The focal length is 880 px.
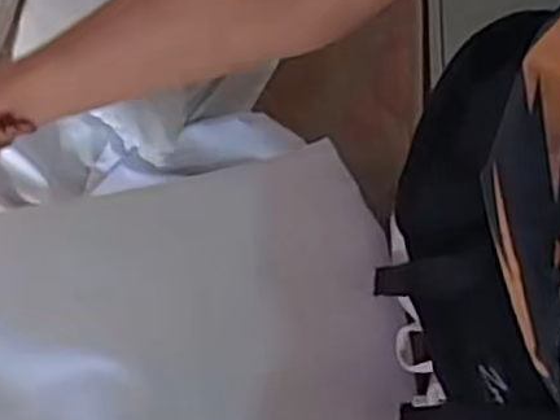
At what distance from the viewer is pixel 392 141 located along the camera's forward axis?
0.956 m

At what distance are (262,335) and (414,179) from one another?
20.1cm

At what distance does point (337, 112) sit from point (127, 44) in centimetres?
49.4

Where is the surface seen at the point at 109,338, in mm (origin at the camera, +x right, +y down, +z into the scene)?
(-133, 101, 674)

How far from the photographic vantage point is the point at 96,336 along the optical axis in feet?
2.205

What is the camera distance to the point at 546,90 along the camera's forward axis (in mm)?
470

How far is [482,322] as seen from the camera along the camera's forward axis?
504 mm

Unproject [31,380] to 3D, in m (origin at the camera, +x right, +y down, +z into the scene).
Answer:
(-0.190, 0.130, 0.655)

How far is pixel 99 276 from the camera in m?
0.690

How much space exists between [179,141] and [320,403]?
28.0cm

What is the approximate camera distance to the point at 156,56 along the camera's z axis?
472 millimetres

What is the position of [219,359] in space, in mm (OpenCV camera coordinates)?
(-48, 119, 690)

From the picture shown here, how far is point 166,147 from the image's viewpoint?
2.739ft

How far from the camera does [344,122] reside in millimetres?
947

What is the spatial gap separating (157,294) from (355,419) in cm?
21.2

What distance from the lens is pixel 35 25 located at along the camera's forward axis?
805 millimetres

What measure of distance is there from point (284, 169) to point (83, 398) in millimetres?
265
